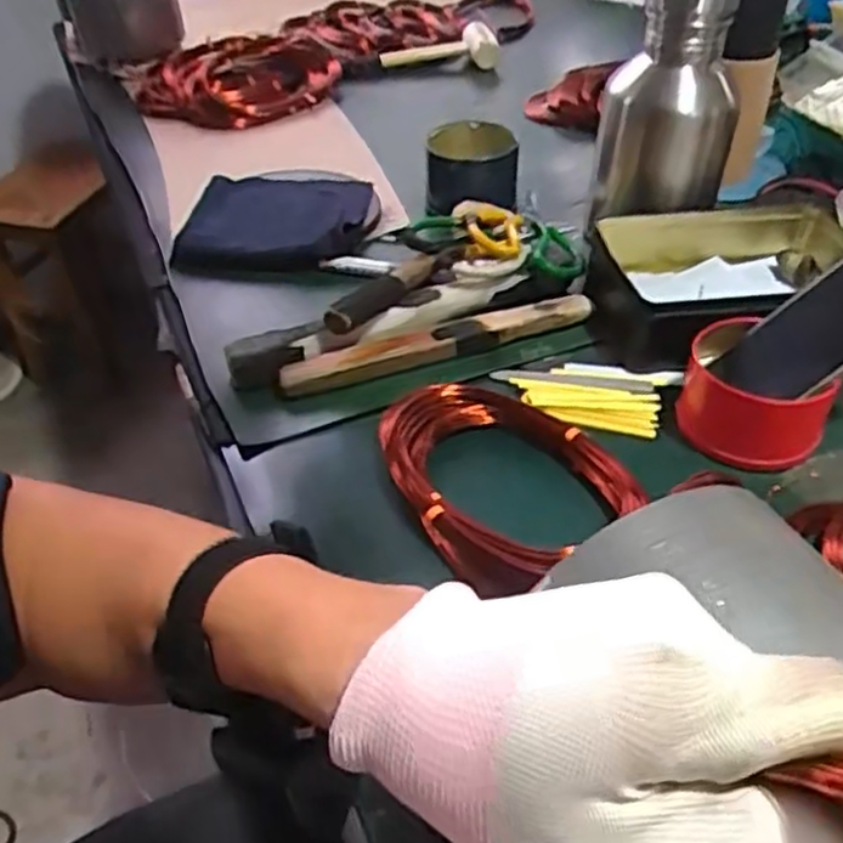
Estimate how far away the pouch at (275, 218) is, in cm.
87.6
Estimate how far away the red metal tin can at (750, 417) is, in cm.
62.3
